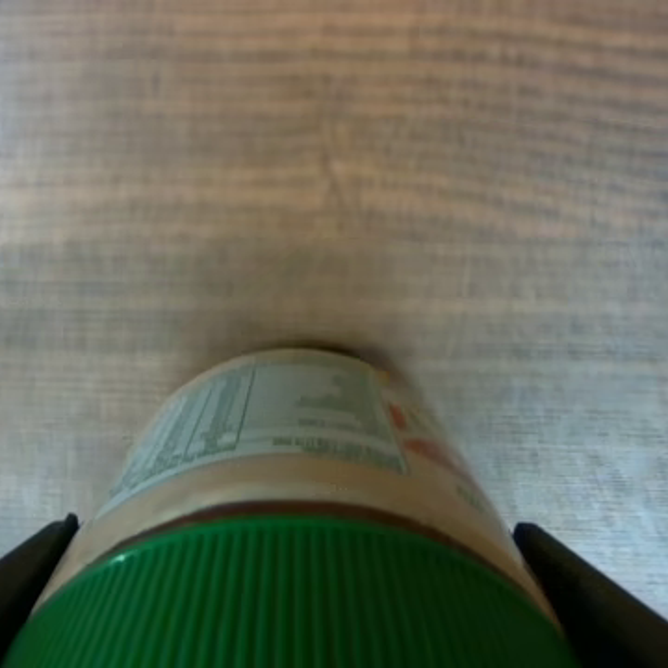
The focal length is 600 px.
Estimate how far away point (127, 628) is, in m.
0.055
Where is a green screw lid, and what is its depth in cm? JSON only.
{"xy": [260, 590], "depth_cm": 5.6}
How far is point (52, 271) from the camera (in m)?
0.114
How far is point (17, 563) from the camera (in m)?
0.077
